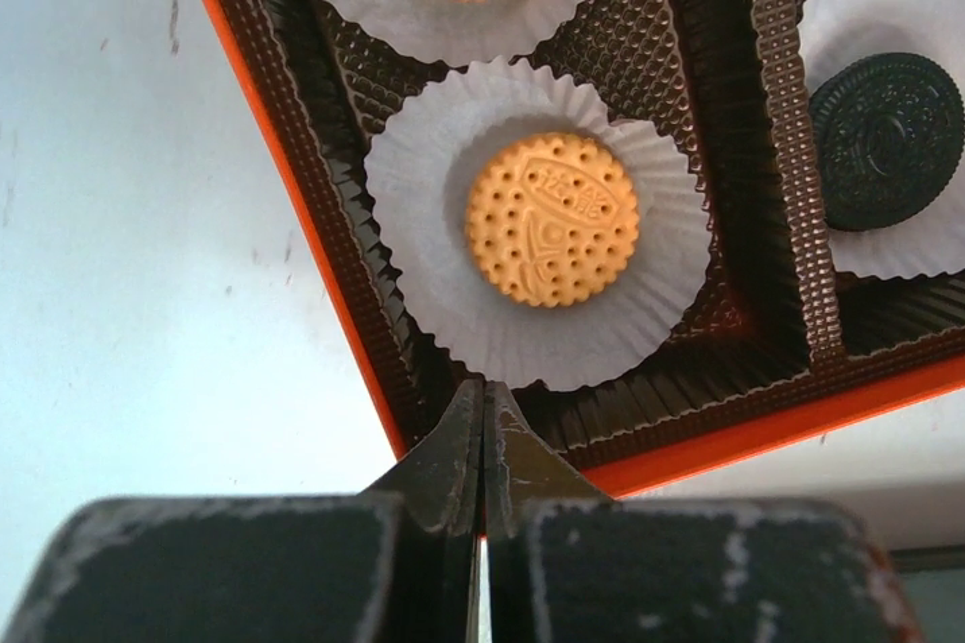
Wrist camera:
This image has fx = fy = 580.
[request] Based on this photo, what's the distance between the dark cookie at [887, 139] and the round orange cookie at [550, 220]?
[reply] 9.5 centimetres.
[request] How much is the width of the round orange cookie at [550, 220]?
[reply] 4.5 centimetres.
